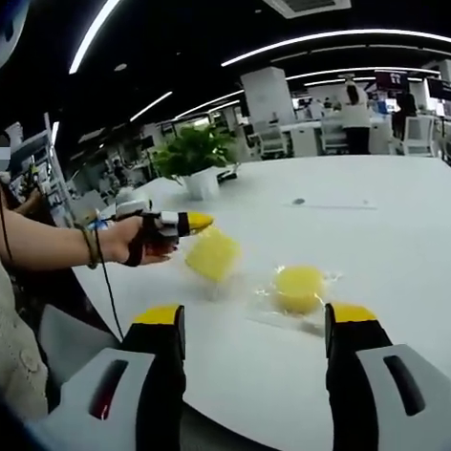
I need to know whether the bagged yellow block located at <213, 255> is too wide for fingers that open to 2.1 inches. Is it? Yes or no? Answer: yes
Toward the potted plant, does the bagged yellow block located at <213, 255> need to move up or down in the image? Answer: up
versus the potted plant, is the bagged yellow block located at <213, 255> farther or closer in camera depth? Answer: closer
